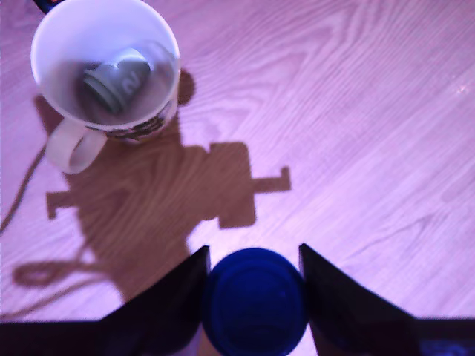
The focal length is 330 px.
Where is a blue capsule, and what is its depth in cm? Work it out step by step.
Location: (253, 300)
Edges: (202, 301), (305, 301)
Apparent size = 305 − 202 = 103 px
True size ≈ 3.1 cm
Depth = focal length × true size / apparent size = 330 × 3.1 / 103 = 9.9 cm
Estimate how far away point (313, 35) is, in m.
0.298
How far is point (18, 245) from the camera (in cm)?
25.1
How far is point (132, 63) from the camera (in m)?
0.239
